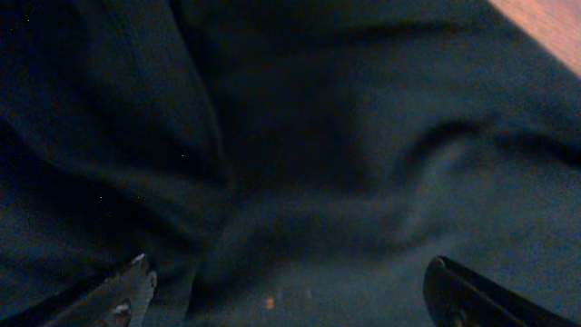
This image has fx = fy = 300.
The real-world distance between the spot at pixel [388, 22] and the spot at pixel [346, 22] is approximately 2.1 cm.
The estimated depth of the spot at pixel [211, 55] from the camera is 12.1 cm.
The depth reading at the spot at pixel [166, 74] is 11.4 cm.
